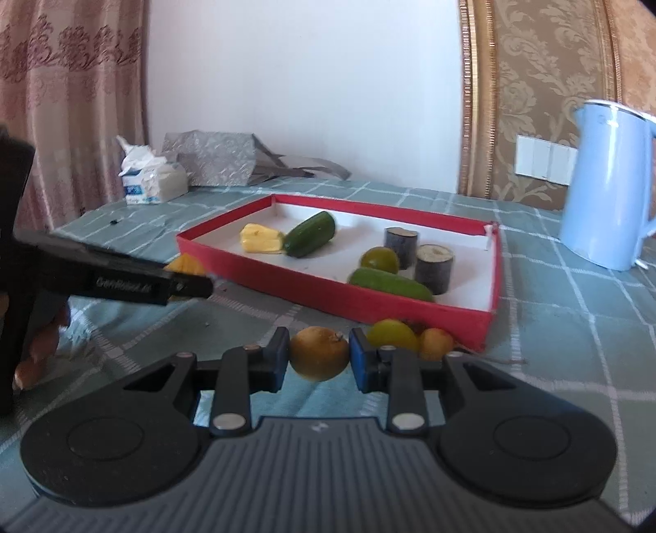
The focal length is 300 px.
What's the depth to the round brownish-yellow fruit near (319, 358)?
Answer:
around 0.120 m
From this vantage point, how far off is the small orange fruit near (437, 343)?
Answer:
around 0.175 m
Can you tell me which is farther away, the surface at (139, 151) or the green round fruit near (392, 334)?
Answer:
the surface at (139, 151)
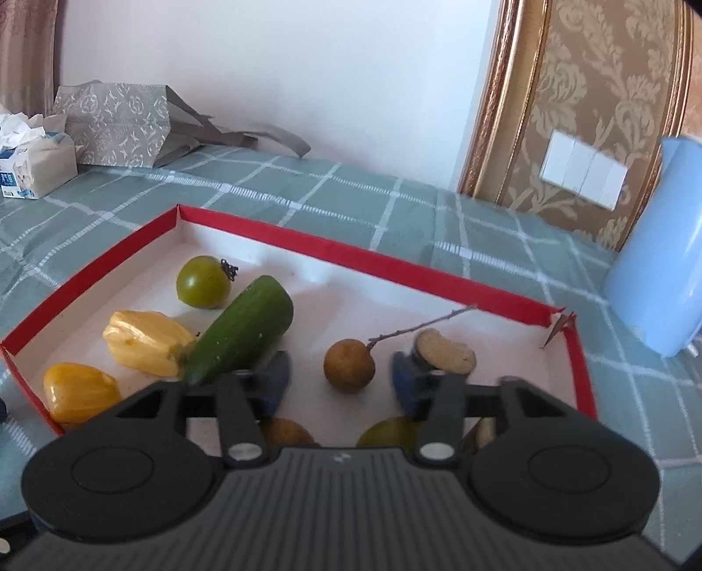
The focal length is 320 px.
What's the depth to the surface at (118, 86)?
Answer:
around 0.327 m
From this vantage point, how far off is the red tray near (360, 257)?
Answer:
around 0.224 m
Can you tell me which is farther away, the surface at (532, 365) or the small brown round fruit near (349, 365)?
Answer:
the surface at (532, 365)
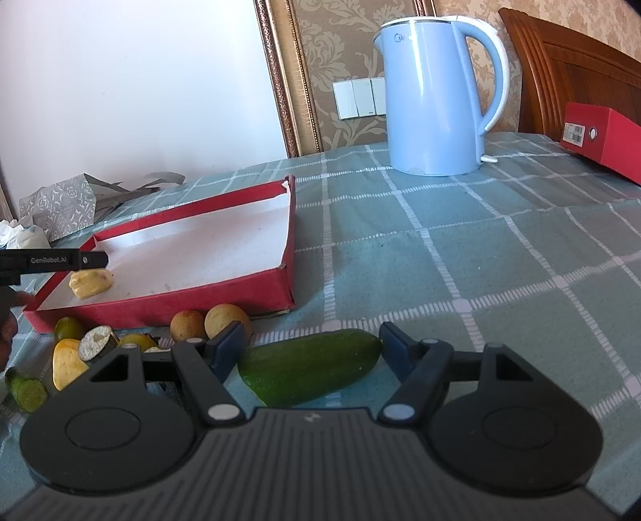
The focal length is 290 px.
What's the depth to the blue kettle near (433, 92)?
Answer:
around 0.339 m
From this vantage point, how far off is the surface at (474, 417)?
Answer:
around 0.050 m
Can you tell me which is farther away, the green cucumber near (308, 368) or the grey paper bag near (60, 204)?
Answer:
the grey paper bag
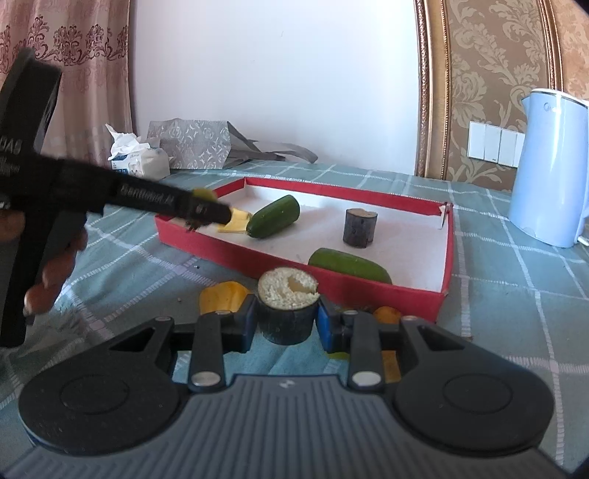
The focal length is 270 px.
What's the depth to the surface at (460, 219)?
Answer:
around 0.355 m
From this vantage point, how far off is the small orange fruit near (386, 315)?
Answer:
around 0.169 m
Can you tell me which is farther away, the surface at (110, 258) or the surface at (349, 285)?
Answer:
the surface at (110, 258)
